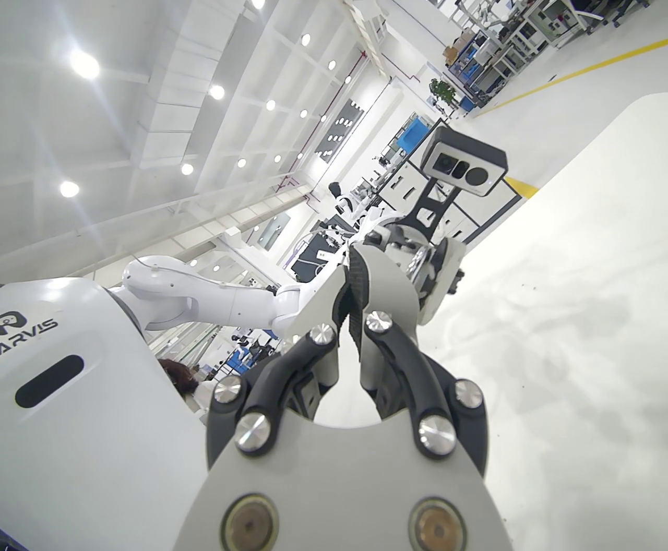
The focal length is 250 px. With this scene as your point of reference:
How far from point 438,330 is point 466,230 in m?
1.941

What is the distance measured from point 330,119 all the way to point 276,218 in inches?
104.78

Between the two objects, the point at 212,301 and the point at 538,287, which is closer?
the point at 538,287

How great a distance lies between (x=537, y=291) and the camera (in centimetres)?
32.6

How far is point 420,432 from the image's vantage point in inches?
2.19

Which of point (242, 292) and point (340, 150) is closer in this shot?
point (242, 292)

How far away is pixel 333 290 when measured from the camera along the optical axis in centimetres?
10.9

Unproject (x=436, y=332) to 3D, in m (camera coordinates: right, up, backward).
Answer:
(0.190, -0.135, -0.466)

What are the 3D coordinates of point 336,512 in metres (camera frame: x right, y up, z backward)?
(0.000, -0.050, -0.046)

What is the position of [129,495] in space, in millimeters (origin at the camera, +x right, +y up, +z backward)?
(-238, -271, -251)

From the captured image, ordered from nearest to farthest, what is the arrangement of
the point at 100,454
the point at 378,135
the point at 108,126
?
the point at 100,454 → the point at 108,126 → the point at 378,135

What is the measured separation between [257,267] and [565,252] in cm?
541.1

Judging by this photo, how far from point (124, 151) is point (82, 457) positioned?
13.345 feet

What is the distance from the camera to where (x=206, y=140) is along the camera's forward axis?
3.870 metres

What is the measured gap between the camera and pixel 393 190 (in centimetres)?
215.4

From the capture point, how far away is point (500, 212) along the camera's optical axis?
6.561 ft

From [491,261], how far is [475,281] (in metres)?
0.049

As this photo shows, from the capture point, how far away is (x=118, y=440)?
273 mm

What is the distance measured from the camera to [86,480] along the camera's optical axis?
0.765ft

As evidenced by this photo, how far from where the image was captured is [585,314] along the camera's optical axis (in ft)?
0.820

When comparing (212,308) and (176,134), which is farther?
(176,134)

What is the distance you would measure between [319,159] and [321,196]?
95.2 cm

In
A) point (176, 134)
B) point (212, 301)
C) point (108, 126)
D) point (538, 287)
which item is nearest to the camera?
point (538, 287)
